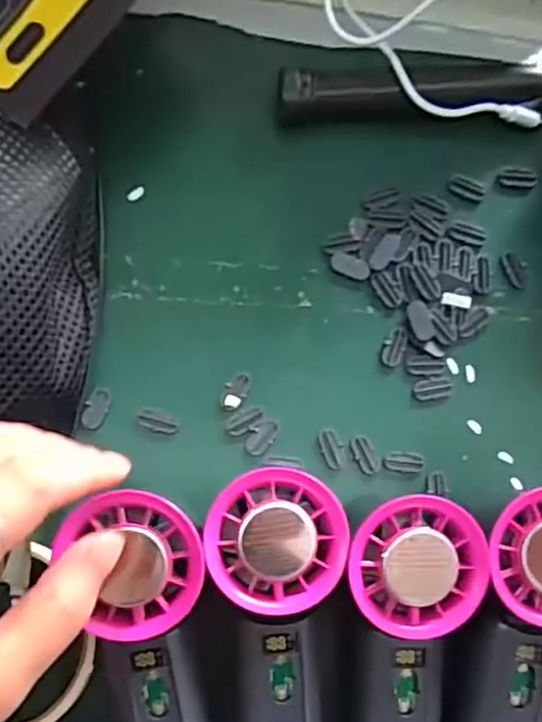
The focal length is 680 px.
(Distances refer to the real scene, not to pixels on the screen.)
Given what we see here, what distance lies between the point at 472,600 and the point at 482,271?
16.7cm

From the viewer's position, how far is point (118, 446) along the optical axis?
31.2cm

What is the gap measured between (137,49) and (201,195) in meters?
0.075

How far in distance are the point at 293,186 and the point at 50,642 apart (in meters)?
0.247

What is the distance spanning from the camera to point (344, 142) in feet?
1.183

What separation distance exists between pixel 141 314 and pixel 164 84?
11.4 cm

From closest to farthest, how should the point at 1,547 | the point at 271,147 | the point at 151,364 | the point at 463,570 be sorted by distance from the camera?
1. the point at 1,547
2. the point at 463,570
3. the point at 151,364
4. the point at 271,147

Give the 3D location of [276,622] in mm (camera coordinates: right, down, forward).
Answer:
(2, 106, 263)

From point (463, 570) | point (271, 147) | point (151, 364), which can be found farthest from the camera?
point (271, 147)

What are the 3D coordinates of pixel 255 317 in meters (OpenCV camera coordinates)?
(-0.007, -0.019, 0.335)

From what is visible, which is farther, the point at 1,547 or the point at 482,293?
the point at 482,293

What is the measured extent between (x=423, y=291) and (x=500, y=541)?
0.422ft

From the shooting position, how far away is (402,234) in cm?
34.9

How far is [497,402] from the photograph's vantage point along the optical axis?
0.339 m

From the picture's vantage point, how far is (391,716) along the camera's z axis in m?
0.264

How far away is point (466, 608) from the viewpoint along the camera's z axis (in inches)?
10.32

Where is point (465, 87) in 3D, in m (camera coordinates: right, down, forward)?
(0.096, -0.131, 0.364)

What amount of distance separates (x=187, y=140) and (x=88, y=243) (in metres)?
0.074

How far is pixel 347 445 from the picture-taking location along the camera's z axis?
323 mm

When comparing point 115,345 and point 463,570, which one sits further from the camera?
point 115,345

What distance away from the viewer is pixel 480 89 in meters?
0.364

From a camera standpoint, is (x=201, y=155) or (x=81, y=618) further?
(x=201, y=155)

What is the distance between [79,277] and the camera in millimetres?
318
